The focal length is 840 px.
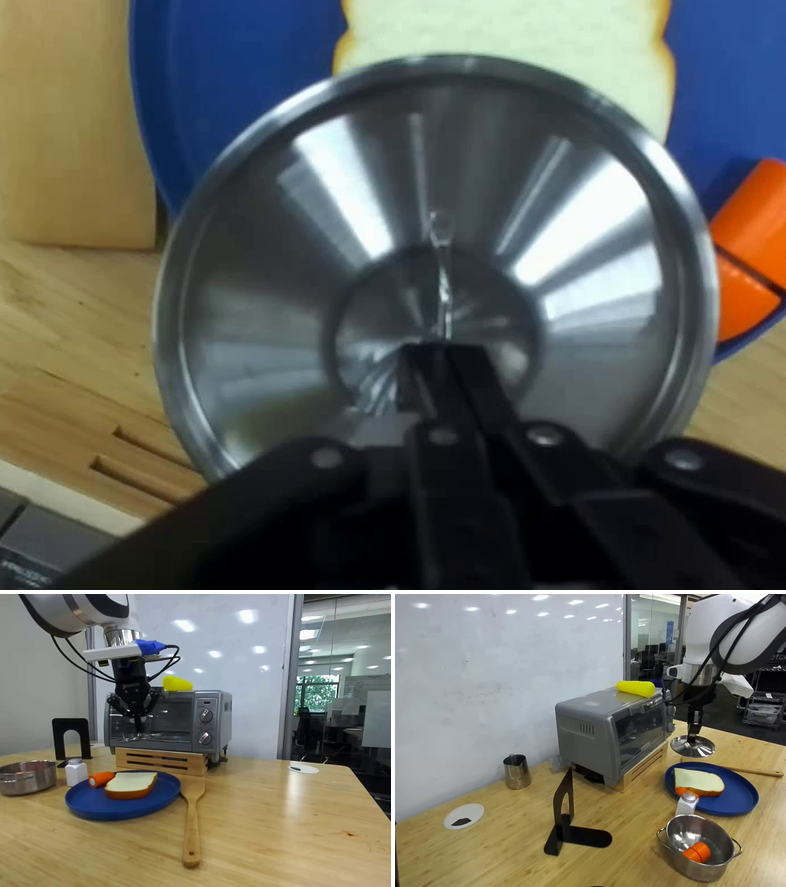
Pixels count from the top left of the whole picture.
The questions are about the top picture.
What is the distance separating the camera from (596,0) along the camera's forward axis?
0.261m

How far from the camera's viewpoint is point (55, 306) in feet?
1.046

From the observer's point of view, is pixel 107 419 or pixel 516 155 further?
pixel 107 419

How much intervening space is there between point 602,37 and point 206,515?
0.691ft

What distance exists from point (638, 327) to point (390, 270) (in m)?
0.054

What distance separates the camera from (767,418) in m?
0.321

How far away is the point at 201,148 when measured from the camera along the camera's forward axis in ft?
0.962

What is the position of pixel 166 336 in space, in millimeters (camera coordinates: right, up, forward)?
(-49, -9, 175)

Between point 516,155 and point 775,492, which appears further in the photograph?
point 516,155

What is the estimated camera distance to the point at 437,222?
175 millimetres

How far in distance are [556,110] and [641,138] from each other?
1.8cm

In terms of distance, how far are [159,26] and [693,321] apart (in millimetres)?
192

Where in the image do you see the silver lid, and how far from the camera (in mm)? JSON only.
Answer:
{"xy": [573, 239], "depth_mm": 178}

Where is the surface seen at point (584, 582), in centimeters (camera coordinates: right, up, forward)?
(2.3, -3.5, 10.4)

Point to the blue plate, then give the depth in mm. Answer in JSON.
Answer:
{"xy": [243, 10], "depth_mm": 282}

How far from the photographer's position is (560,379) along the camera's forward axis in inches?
7.27

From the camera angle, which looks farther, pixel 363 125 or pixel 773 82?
pixel 773 82

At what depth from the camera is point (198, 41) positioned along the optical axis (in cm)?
28.3

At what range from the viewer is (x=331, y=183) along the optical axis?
0.172 m
